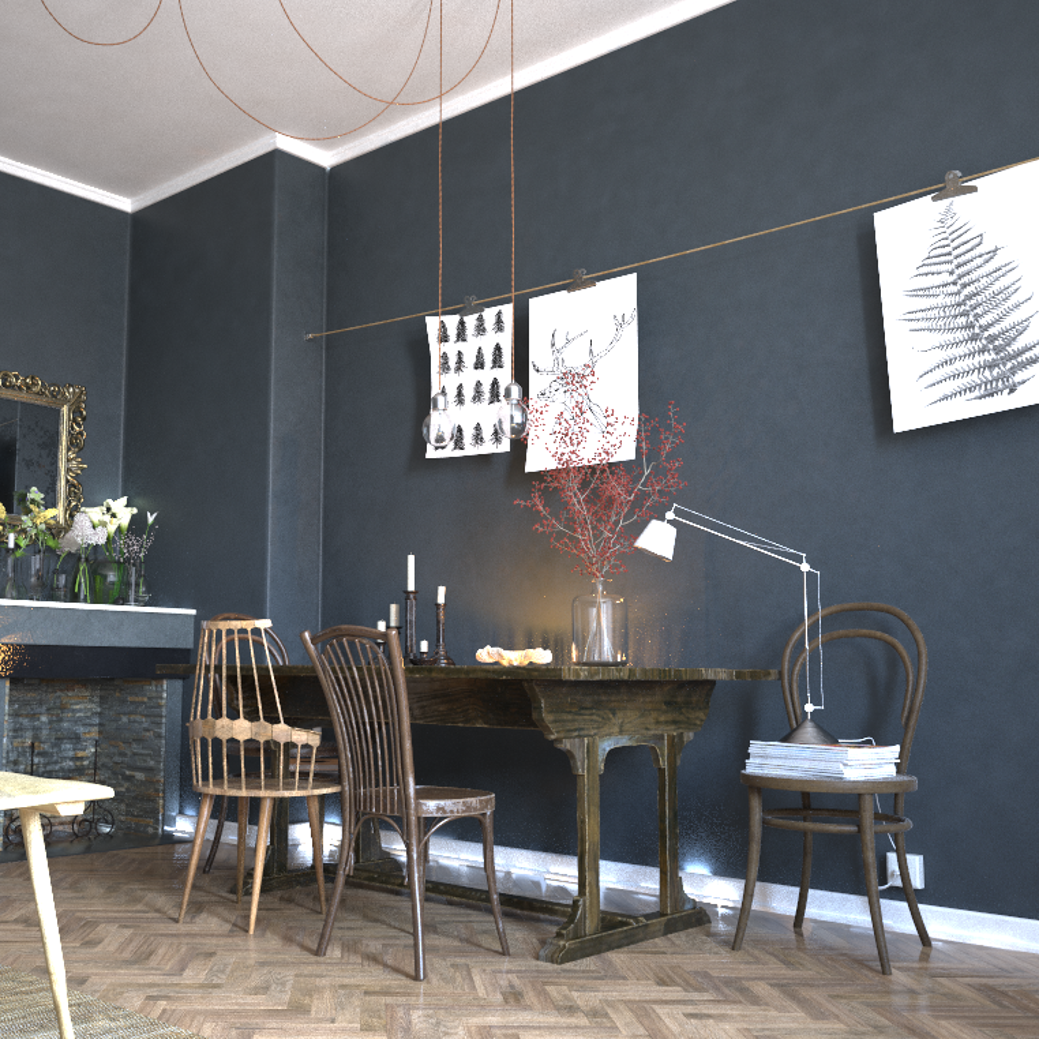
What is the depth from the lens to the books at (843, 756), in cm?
322.0
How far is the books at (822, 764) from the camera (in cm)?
322.7
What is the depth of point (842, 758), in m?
3.218
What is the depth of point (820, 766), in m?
3.216
